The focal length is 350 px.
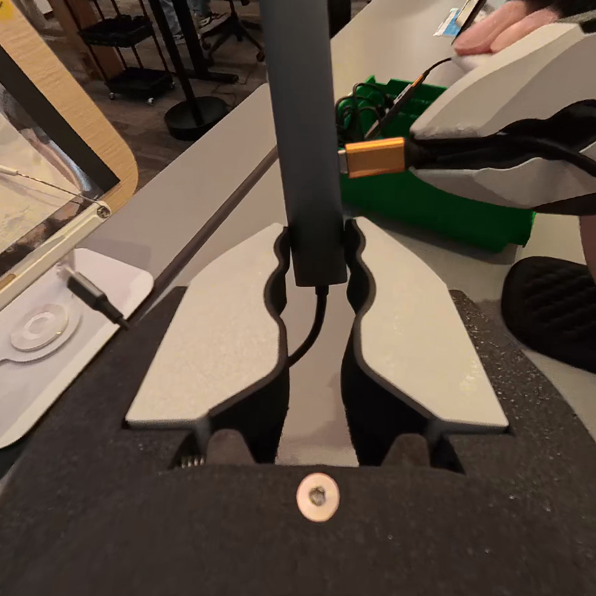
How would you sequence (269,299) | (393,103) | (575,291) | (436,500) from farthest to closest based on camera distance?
1. (393,103)
2. (575,291)
3. (269,299)
4. (436,500)

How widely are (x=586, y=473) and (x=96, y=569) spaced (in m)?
0.07

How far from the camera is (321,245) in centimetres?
13.2

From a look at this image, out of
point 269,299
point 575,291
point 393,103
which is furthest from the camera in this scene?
point 393,103

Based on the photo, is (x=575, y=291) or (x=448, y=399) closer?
(x=448, y=399)

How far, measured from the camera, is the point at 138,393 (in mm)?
72

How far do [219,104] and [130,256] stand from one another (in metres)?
1.87

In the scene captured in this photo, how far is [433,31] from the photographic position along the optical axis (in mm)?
903

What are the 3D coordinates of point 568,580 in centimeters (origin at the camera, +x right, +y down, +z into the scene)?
(3.3, 3.3, 4.5)

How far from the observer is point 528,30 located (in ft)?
0.37

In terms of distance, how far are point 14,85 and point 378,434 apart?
395mm

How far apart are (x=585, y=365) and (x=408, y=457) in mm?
383

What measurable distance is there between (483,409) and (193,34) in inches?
110.85

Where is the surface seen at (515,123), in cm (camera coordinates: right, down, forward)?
(7.3, -5.9, 10.6)

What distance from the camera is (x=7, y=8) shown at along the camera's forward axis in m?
0.28

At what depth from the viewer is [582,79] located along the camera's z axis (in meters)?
0.10

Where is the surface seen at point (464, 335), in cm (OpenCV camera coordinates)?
(3.8, 0.8, 8.0)

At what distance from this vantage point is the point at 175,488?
5.6 cm

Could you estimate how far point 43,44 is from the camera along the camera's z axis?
30.4 centimetres

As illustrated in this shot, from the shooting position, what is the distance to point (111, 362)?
7.8 cm

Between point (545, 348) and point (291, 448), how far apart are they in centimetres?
26.8
